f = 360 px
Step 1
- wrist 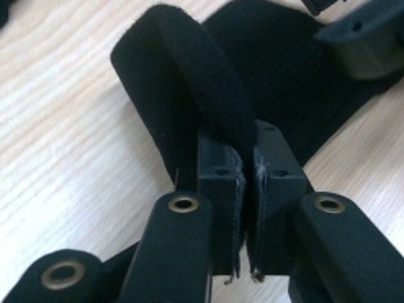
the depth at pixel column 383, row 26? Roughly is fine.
13cm from the camera.
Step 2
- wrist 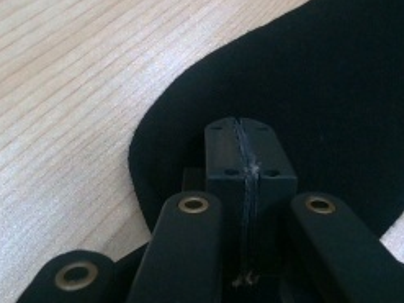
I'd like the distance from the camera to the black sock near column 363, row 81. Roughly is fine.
About 13cm from the camera.
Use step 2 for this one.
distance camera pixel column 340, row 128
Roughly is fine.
Close to 12cm.
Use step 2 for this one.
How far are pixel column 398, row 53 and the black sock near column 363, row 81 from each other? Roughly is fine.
Close to 2cm.
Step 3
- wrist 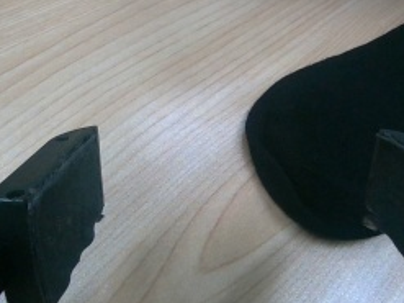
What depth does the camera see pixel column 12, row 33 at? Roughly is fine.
Pixel column 12, row 33 sits about 17cm away.
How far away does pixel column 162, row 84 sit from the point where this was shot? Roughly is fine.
Roughly 16cm from the viewpoint.
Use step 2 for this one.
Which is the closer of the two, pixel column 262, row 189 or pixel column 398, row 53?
Pixel column 262, row 189 is closer.
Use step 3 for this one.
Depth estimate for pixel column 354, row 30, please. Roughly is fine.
The camera is 20cm from pixel column 354, row 30.
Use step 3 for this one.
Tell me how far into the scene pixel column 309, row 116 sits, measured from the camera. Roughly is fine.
It's 16cm away.
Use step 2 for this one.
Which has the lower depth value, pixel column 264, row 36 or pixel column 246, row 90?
Pixel column 246, row 90 is in front.
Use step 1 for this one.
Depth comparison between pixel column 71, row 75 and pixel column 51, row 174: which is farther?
I'd go with pixel column 71, row 75.
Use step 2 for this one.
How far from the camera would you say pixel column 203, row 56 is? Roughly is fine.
Pixel column 203, row 56 sits about 13cm away.
